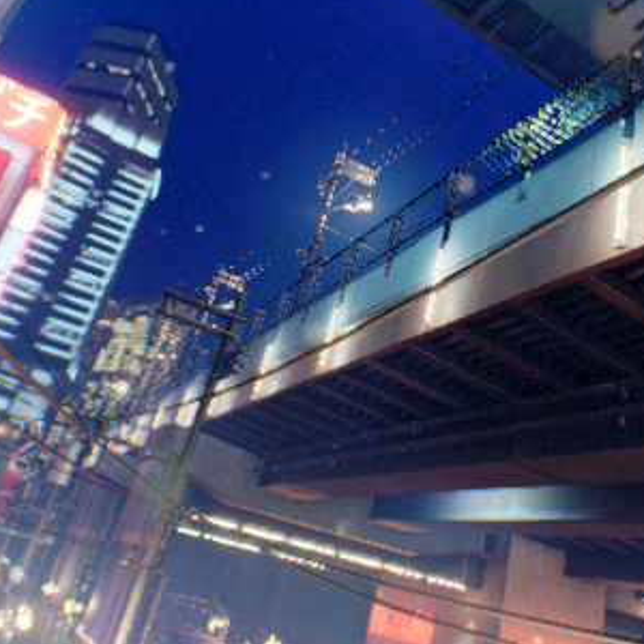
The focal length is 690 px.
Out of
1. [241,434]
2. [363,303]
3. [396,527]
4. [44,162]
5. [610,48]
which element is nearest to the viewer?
[363,303]

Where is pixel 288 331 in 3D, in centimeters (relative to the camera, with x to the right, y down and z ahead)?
(-89, 20, 2207)

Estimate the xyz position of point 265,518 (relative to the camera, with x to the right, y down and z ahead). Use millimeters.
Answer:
(-2178, 8296, 31292)

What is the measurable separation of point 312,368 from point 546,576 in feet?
73.3

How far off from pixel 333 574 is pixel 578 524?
5233 centimetres

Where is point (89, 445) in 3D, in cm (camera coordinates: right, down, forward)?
(-927, 486, 3029)

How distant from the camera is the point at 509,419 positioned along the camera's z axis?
52.2 feet

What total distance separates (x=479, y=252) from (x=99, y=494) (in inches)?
1336

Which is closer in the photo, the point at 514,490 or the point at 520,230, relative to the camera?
the point at 520,230

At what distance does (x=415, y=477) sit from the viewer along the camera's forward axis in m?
20.2

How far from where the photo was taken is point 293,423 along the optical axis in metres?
24.6

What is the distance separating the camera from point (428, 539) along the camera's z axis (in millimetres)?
32643

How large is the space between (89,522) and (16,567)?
8441 mm

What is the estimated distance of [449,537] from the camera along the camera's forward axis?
33.1 metres

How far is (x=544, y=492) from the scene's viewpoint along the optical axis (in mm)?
21879

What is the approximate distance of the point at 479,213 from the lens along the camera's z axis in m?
13.4

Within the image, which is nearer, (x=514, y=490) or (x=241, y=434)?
(x=514, y=490)

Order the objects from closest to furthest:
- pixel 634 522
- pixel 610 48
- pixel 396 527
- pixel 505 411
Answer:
pixel 505 411
pixel 634 522
pixel 610 48
pixel 396 527

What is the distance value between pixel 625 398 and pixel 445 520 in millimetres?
15282

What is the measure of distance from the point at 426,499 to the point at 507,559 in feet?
28.7

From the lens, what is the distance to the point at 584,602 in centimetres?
3505

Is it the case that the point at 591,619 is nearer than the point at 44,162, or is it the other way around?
the point at 591,619

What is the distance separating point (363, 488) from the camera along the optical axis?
24187 mm
